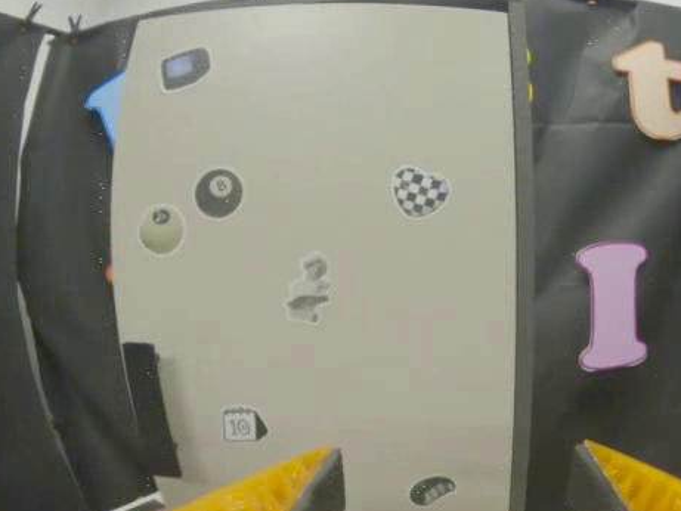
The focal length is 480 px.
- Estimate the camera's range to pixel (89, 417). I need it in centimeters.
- 98.0 cm
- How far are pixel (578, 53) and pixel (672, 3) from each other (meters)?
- 0.390 m
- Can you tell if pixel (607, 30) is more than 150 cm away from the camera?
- No
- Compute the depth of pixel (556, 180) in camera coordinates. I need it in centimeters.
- 88.5 cm
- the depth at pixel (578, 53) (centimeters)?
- 87.6 cm
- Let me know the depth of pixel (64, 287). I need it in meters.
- 1.011 m
